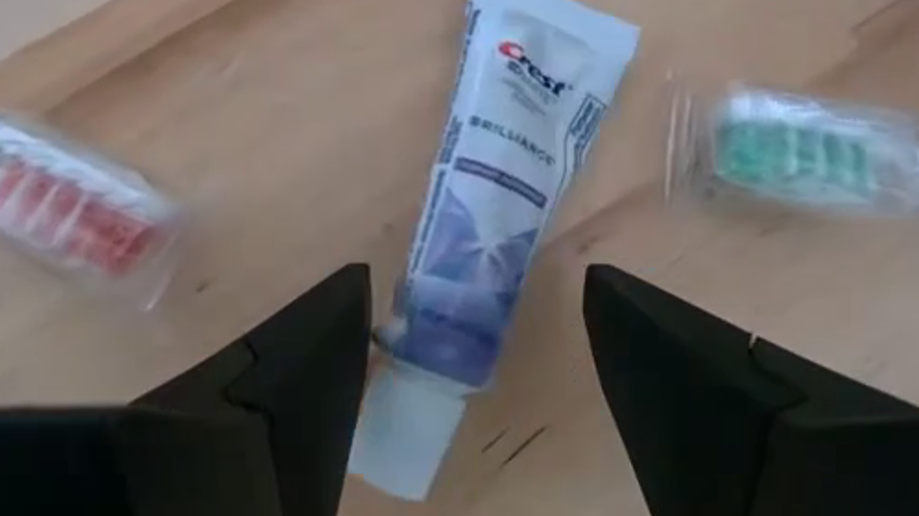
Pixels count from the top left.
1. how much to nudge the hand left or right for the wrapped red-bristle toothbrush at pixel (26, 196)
8.3 cm left
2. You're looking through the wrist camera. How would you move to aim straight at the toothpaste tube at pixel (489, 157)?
0.1 cm right, 2.4 cm up
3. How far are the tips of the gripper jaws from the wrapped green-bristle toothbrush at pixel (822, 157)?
7.1 cm
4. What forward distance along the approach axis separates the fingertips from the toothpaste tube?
0.7 cm
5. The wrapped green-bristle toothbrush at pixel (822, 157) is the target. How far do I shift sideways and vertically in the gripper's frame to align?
6.6 cm right, 2.3 cm up
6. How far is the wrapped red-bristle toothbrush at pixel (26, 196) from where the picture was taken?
10.8 cm
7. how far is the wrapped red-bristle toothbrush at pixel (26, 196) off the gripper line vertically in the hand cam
1.8 cm up
